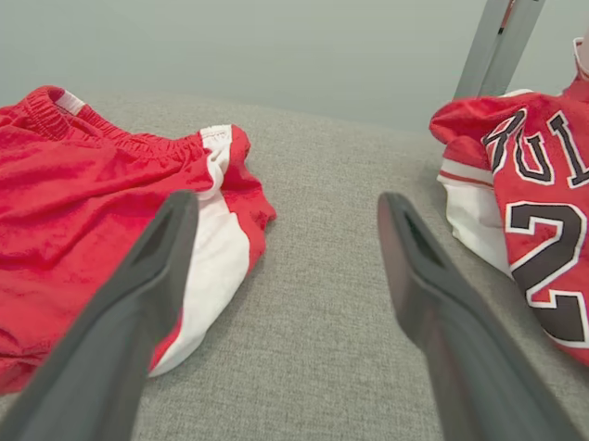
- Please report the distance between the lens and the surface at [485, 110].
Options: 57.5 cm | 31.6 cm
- 31.6 cm
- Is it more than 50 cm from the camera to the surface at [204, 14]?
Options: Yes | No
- Yes
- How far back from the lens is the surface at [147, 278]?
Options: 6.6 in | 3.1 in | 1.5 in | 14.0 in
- 3.1 in
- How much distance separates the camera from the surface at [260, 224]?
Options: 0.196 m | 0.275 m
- 0.275 m
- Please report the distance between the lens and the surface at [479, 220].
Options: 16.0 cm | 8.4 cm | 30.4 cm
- 30.4 cm
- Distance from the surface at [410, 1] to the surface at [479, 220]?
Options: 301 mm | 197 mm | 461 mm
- 461 mm
